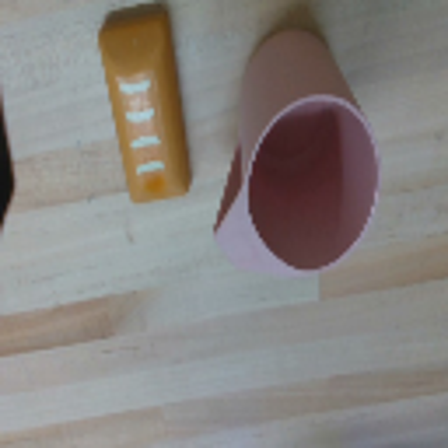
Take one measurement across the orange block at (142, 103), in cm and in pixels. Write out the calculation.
True size: about 4.9 cm
Edge pixels: (112, 108), (181, 98)
Apparent size = sqrt((181 - 112)^2 + (108 - 98)^2) = 70 px
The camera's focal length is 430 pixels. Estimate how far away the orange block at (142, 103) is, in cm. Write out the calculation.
Depth = focal length * true size / apparent size = 430 * 4.9 / 70 = 30.1 cm
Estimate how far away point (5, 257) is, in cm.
37.9
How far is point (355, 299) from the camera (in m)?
0.403
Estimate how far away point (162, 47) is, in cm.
29.5
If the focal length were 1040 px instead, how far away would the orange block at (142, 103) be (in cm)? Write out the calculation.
Depth = focal length * true size / apparent size = 1040 * 4.9 / 70 = 72.8 cm
